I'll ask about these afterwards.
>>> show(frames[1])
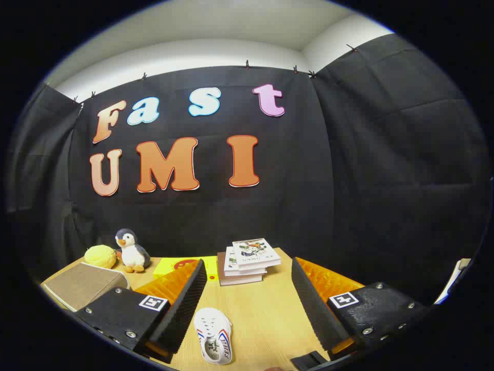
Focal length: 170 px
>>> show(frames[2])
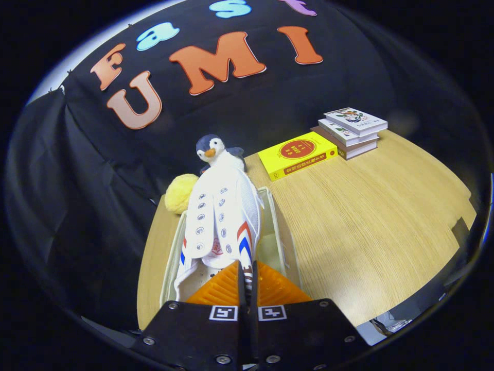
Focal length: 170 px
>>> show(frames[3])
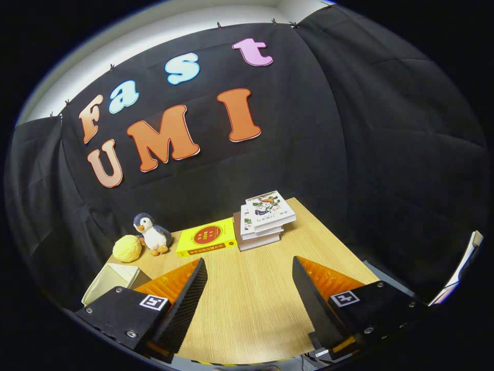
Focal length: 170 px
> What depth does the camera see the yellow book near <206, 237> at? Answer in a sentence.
The camera is 650 millimetres from the yellow book near <206, 237>.
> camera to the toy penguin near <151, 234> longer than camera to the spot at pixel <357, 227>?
no
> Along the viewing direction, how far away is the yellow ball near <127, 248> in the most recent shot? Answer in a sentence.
I'd say 591 millimetres.
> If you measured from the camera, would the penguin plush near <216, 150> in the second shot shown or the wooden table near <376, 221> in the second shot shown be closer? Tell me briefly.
The wooden table, I think.
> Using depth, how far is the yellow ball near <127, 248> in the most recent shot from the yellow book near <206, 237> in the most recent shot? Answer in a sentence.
They're about 402 millimetres apart.
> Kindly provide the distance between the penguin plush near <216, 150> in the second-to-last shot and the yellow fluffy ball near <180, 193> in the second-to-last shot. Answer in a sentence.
It's about 204 millimetres.
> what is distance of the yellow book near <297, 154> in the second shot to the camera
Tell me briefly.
Roughly 561 millimetres.
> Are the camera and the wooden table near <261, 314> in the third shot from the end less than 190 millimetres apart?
no
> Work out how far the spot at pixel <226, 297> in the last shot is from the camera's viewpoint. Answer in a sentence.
The camera is 377 millimetres from the spot at pixel <226, 297> in the last shot.
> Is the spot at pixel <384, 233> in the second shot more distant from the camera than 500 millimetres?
no
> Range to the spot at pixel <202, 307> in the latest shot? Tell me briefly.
346 millimetres or so.
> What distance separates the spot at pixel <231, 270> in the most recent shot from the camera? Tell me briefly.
Maybe 491 millimetres.
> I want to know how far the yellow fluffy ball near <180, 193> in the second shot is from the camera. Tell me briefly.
Roughly 543 millimetres from the viewpoint.
